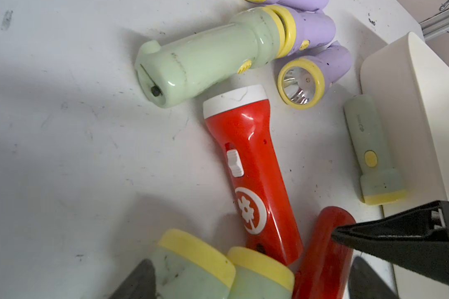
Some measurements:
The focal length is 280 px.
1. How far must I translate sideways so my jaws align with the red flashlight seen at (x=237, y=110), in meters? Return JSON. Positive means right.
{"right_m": -0.009}
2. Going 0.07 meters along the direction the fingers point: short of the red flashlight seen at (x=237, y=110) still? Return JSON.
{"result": true}
